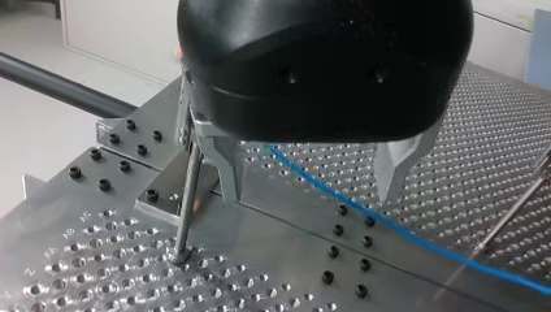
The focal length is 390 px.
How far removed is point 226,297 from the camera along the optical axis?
0.991ft

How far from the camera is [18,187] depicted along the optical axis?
1.183m

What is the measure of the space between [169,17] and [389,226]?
1.471 m

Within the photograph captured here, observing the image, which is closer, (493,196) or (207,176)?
(207,176)

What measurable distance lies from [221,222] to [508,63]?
4.297 ft

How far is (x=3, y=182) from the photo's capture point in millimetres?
1182

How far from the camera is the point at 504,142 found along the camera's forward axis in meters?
0.645

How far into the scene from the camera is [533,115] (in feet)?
2.535

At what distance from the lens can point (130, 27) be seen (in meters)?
1.672

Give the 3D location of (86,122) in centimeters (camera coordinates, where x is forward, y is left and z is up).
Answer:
(148.0, 71.7, 15.6)

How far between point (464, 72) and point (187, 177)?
2.574 feet

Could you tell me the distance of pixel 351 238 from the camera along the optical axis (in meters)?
0.385

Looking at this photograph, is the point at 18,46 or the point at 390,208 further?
the point at 18,46

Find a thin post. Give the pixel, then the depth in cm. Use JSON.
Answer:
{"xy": [189, 195], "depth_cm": 27.5}

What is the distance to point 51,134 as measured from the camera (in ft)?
4.549

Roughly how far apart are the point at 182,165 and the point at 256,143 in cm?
10.1

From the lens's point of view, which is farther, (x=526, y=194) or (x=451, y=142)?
(x=451, y=142)

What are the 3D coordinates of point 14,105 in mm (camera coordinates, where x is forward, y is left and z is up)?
(1448, 965, 215)

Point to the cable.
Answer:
[395, 226]
